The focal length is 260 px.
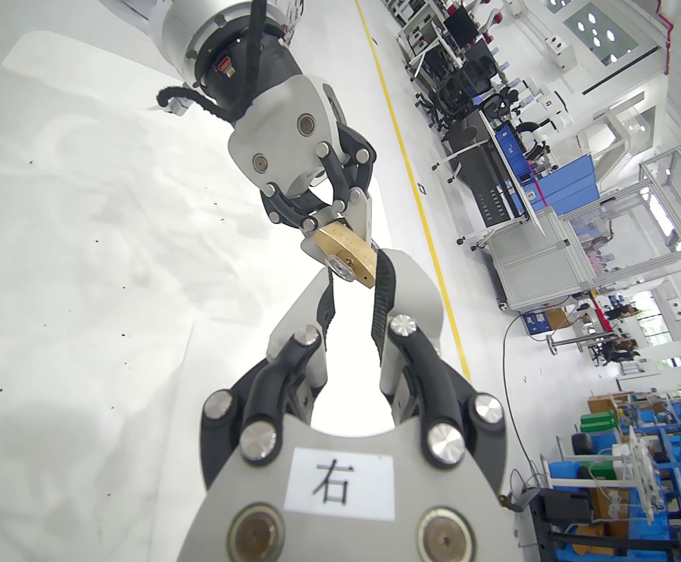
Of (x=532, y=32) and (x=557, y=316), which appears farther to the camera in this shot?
(x=532, y=32)

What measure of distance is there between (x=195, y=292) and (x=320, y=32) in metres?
3.426

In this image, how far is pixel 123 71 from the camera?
0.307m

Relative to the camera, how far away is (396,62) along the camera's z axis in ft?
13.066

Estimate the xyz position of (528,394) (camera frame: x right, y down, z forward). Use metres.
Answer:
(1.809, 1.224, 2.384)

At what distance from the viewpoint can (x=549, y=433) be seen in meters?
2.371

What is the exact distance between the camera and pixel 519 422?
2.082 m

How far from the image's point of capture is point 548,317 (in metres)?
2.929

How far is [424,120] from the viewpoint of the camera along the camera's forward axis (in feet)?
12.301

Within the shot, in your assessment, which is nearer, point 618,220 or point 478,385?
point 478,385

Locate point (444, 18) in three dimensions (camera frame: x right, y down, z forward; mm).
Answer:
(1682, -4168, 3925)

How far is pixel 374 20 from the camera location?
13.553 feet

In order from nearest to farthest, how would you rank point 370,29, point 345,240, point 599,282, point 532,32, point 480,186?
point 345,240, point 599,282, point 480,186, point 370,29, point 532,32

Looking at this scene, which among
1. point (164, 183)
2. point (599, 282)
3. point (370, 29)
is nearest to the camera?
point (164, 183)

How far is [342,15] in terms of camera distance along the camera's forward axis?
10.566ft

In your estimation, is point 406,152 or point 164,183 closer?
point 164,183

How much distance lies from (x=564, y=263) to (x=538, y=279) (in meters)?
0.268

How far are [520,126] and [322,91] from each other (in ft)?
13.639

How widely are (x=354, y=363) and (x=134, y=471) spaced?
26.5 cm

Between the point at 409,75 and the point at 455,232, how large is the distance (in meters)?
3.196

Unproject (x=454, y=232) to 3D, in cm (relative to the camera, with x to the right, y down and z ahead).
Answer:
(122.8, -40.5, 277.3)

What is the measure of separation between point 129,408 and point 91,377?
4.1 cm

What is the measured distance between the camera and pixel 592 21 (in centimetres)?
431.7
